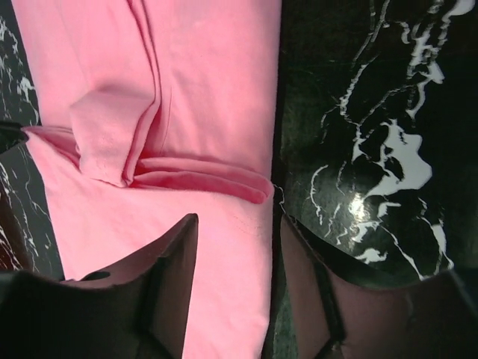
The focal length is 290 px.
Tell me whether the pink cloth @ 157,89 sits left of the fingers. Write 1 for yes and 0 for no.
1

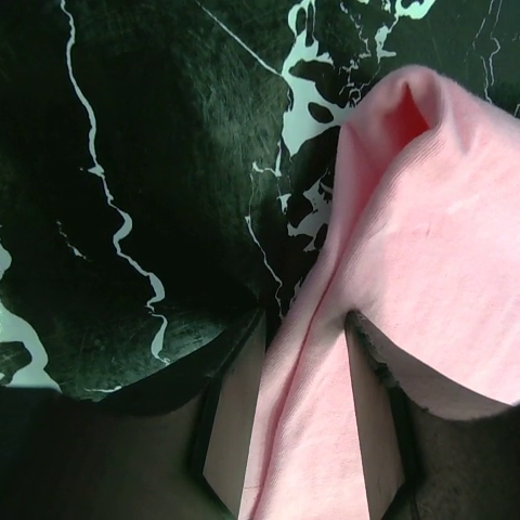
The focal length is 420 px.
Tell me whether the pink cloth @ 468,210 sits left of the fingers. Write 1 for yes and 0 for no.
0

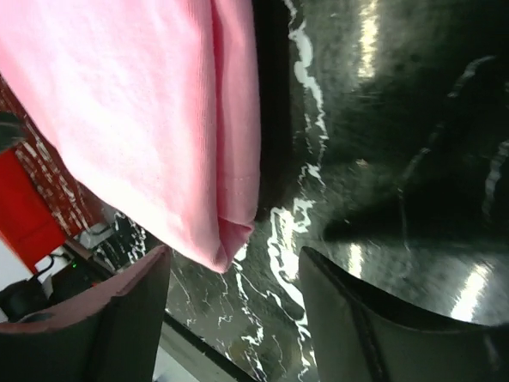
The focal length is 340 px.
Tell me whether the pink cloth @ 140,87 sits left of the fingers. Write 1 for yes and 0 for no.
1

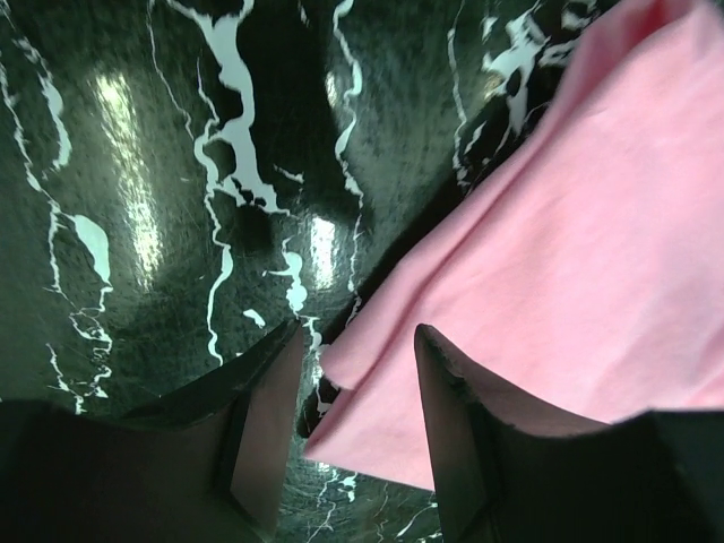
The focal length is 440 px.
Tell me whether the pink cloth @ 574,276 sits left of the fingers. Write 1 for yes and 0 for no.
0

